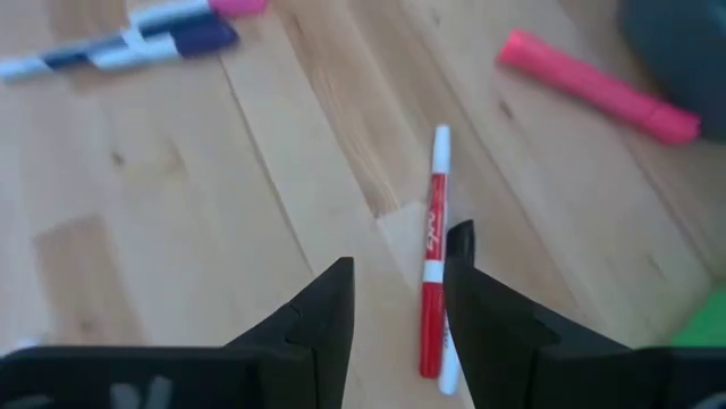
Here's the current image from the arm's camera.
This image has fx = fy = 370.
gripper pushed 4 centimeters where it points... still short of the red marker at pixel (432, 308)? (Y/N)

Y

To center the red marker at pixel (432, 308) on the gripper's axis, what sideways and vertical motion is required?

Right 2.4 centimeters; down 6.0 centimeters

